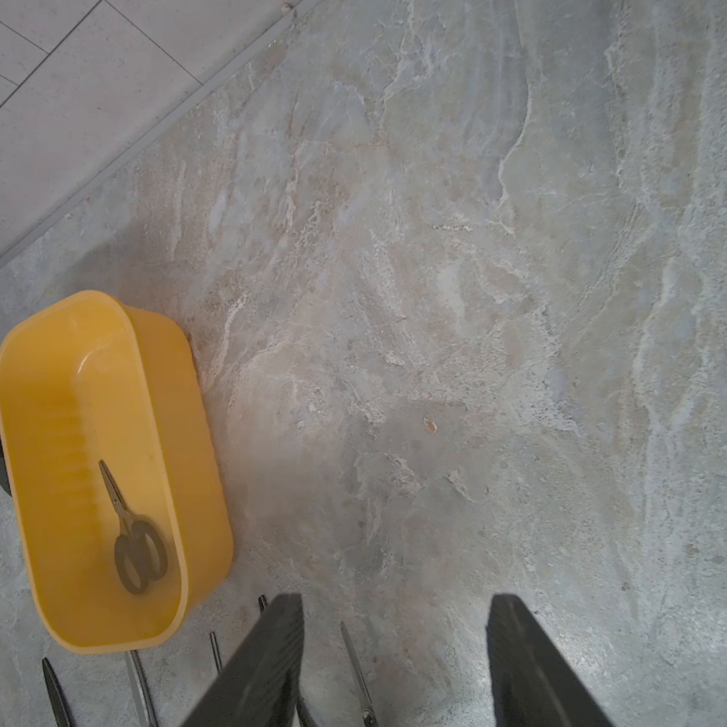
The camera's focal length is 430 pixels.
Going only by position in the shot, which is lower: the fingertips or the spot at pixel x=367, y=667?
In the shot, the spot at pixel x=367, y=667 appears lower than the fingertips.
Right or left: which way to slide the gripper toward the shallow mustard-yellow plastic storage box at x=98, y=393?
Left.
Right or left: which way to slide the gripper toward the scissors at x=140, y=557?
Left.
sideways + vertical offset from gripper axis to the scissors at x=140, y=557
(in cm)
In the gripper's frame, pointing the fingers straight at the scissors at x=140, y=557 calls for a shift of 23.1 cm to the left and 22.6 cm down.
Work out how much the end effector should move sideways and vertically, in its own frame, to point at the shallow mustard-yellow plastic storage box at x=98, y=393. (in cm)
Aligning the claw with the shallow mustard-yellow plastic storage box at x=98, y=393 in the end effector's frame takes 28.4 cm to the left and 11.2 cm down.
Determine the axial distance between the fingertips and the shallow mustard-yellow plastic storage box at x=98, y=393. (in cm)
The shallow mustard-yellow plastic storage box at x=98, y=393: 28.9 cm.
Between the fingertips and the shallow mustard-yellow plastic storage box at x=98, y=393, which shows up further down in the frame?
In the frame, the fingertips appear further down.
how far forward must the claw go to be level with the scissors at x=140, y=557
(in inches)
8.3 in ahead.
